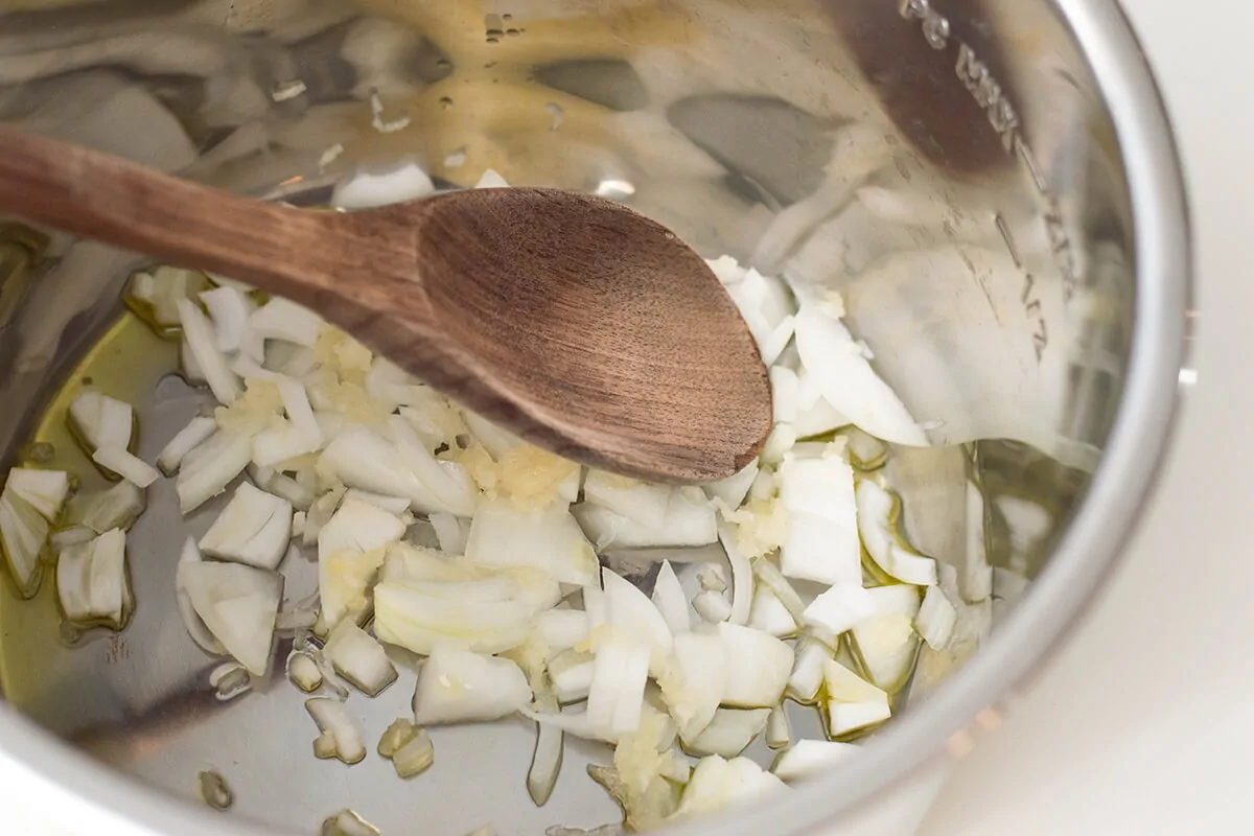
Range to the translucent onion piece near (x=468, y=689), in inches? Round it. Looks like 12 in.
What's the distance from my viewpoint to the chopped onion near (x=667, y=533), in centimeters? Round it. It's 33 cm away.
